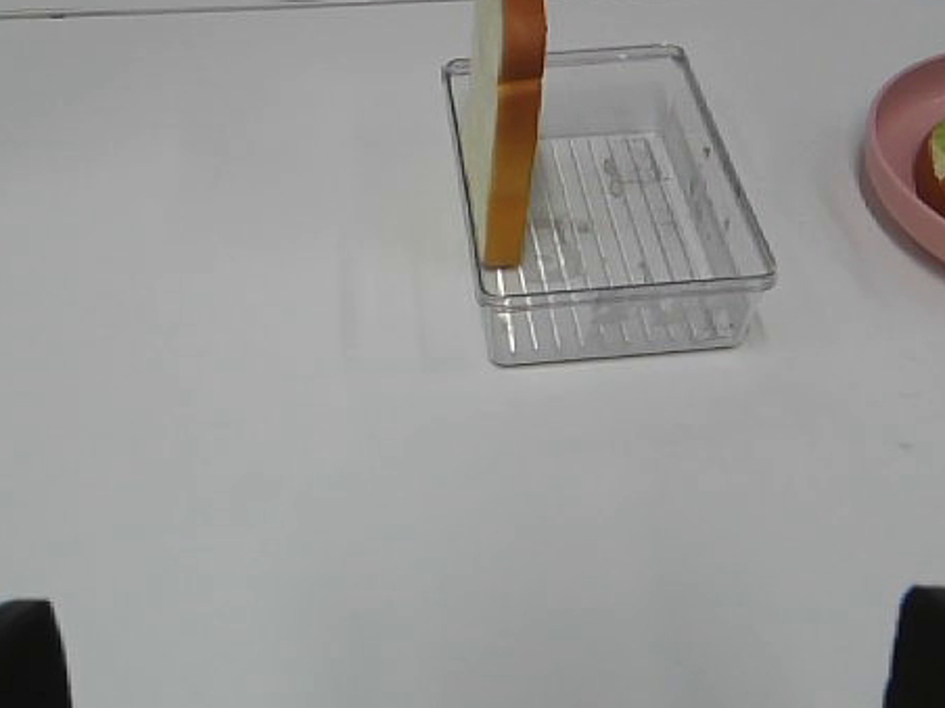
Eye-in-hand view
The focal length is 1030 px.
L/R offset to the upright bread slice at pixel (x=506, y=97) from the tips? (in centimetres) Right by 1.9 centimetres.
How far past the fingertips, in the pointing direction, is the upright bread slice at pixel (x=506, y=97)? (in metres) About 0.370 metres.
